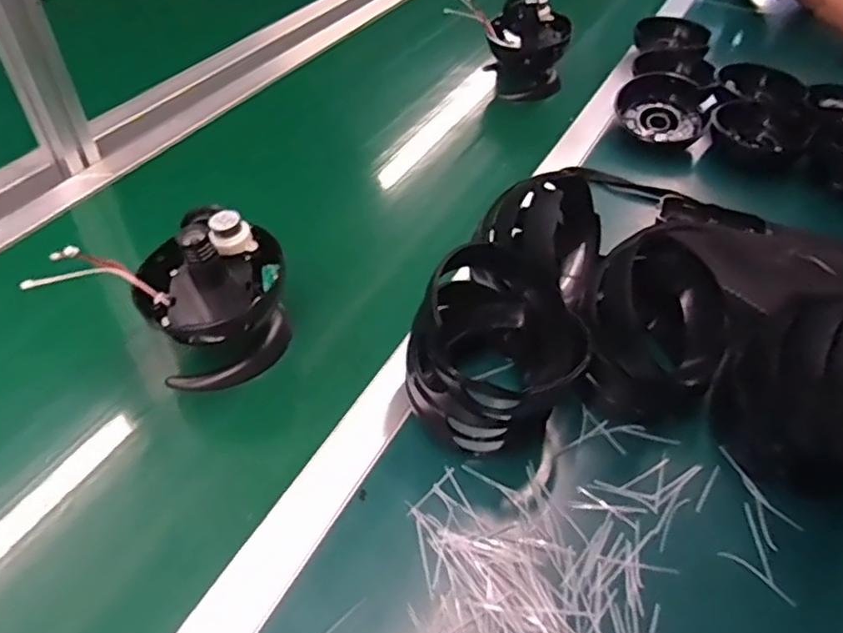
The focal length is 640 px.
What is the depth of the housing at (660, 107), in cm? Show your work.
Edges: (614, 112), (705, 112)
Real span ≈ 11.3 cm
Span in the image = 705 − 614 = 91 px
Distance = focal length × real span / span in the image = 640 × 11.3 / 91 = 79.5 cm
